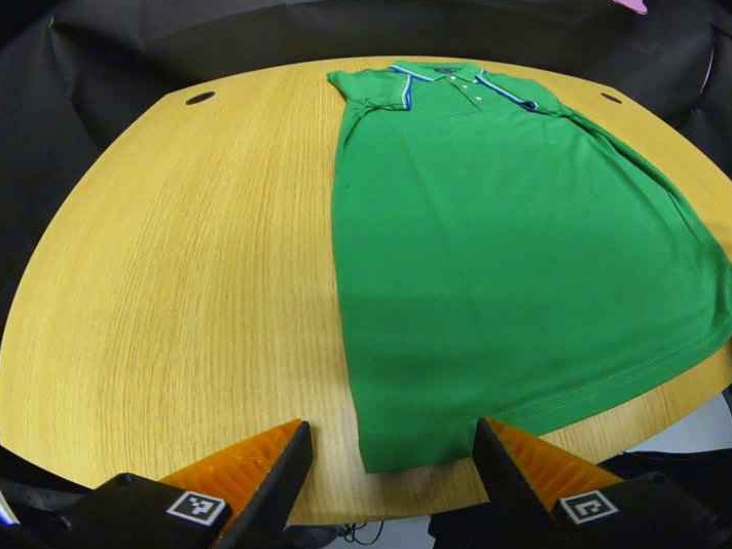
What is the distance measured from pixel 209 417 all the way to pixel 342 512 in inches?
3.29

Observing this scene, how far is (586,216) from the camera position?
20.6 centimetres

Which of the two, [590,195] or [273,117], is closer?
[590,195]

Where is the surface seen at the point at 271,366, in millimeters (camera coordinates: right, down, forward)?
(-48, 52, 155)

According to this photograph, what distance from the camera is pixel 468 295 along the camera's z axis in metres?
0.17

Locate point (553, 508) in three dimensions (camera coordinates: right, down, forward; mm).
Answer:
(49, 72, 56)

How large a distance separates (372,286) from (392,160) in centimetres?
13.5

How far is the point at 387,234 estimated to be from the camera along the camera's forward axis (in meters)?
0.20

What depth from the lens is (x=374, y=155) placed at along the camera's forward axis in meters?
0.26

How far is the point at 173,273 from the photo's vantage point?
0.643 ft

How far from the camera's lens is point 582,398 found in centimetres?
13.0

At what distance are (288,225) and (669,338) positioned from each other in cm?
27.0

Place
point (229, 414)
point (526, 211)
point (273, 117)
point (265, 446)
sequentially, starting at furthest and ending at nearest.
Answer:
point (273, 117) > point (526, 211) > point (229, 414) > point (265, 446)

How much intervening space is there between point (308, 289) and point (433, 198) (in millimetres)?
111

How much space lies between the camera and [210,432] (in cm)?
13.4

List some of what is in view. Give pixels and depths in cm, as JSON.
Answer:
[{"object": "wooden table", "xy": [175, 262], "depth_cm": 20.2}, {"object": "green shirt", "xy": [504, 252], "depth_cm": 18.7}]

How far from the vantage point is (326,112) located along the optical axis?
0.33 m

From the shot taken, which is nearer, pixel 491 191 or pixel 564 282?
pixel 564 282
